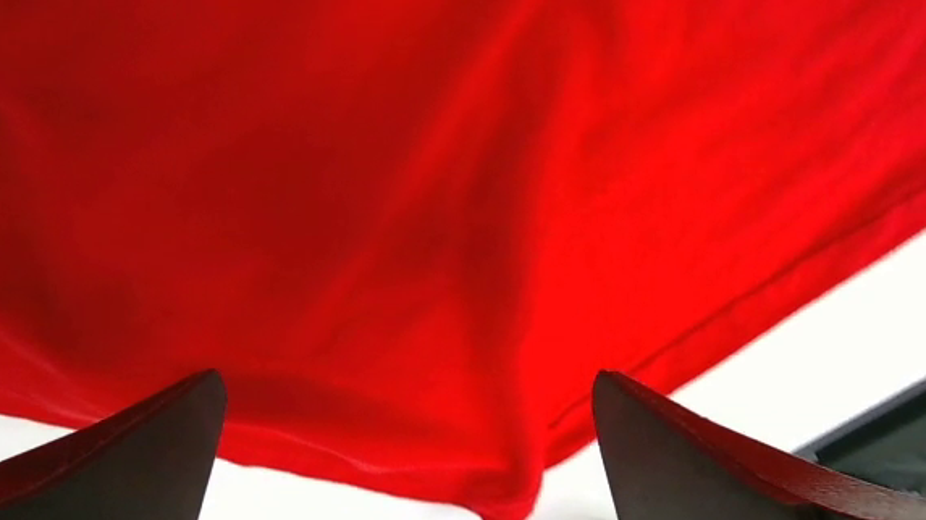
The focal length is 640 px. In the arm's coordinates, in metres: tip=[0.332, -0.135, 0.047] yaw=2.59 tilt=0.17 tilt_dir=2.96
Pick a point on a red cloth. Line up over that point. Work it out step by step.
Red cloth: at (406, 173)
Spot straight below the gripper: (385, 284)
Error right in the picture ~ 0.005 m
Error up in the picture ~ 0.037 m
Picture right, in the arm's axes = (cos(yaw), sin(yaw)) = (cos(2.59), sin(2.59)) = (-0.852, 0.524)
Picture up, in the arm's axes = (-sin(yaw), cos(yaw)) = (-0.524, -0.852)
Move = error right * picture right + error up * picture up = 0.005 * (-0.852, 0.524) + 0.037 * (-0.524, -0.852) = (-0.024, -0.029) m
New position = tip + move = (0.332, -0.135) + (-0.024, -0.029) = (0.308, -0.164) m
Length of the move = sqrt((-0.024)**2 + (-0.029)**2) = 0.038 m
Already lined up (within 0.02 m)? 0.038 >= 0.02, so no
